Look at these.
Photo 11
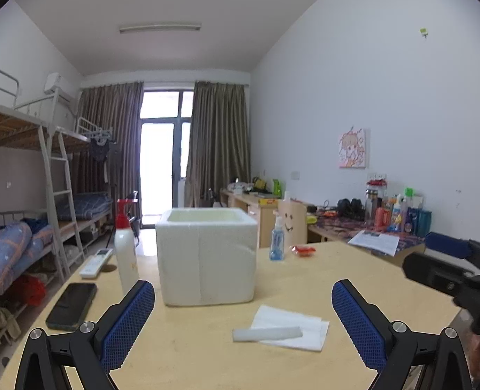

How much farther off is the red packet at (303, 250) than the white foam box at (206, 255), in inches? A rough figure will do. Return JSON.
{"answer_in": 11}
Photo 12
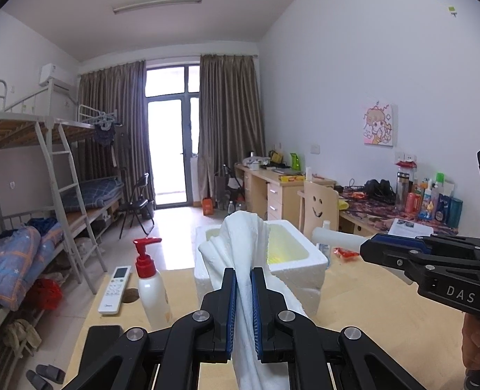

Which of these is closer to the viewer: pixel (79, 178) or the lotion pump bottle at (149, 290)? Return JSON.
{"answer": "lotion pump bottle at (149, 290)"}
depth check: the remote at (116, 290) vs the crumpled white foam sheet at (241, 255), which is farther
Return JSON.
{"answer": "remote"}
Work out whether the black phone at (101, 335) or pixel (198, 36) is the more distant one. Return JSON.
{"answer": "pixel (198, 36)"}
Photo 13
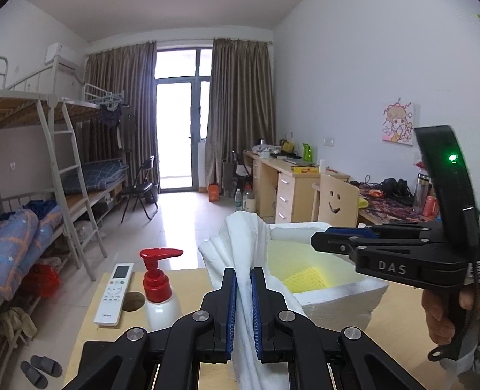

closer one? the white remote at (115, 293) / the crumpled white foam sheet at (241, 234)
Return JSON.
{"answer": "crumpled white foam sheet"}
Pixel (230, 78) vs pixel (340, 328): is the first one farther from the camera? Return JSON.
{"answer": true}
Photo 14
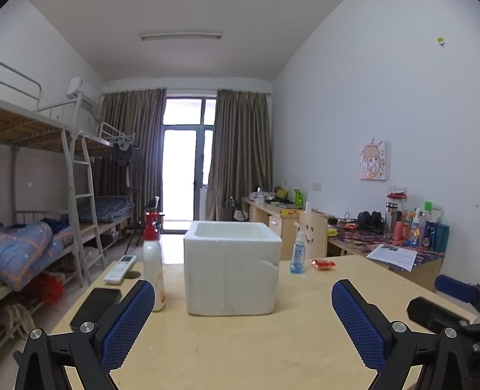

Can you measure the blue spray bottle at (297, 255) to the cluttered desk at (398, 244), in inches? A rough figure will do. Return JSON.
{"answer_in": 30}
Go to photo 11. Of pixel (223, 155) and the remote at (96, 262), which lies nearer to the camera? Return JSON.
{"answer": "remote at (96, 262)"}
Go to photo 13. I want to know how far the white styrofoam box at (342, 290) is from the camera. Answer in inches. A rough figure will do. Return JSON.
{"answer_in": 7}
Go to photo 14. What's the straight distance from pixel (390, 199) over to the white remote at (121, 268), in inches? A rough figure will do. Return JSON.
{"answer_in": 58}
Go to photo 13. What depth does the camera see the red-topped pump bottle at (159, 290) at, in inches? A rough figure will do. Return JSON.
{"answer_in": 7}
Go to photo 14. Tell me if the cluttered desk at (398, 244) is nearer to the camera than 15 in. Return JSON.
{"answer": false}
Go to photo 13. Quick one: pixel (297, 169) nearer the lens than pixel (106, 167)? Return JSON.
{"answer": true}
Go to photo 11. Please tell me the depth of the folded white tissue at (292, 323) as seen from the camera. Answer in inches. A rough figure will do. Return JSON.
{"answer_in": 12}
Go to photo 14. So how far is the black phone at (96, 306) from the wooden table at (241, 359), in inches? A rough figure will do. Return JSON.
{"answer_in": 12}
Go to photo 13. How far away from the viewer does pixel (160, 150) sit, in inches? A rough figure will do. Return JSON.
{"answer_in": 139}
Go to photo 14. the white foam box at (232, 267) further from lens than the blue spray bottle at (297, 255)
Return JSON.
{"answer": false}
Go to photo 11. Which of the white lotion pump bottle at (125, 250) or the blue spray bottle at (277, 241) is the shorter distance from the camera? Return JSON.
{"answer": "white lotion pump bottle"}
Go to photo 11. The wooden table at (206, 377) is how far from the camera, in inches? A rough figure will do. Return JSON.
{"answer_in": 8}
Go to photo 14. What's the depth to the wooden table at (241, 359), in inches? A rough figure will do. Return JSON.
{"answer_in": 10}
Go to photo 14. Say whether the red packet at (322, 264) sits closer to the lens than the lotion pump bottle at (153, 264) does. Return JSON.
{"answer": false}
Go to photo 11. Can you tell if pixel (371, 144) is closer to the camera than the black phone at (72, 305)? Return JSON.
{"answer": false}
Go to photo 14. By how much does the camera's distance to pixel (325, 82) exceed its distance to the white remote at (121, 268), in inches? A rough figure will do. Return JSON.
{"answer_in": 62}
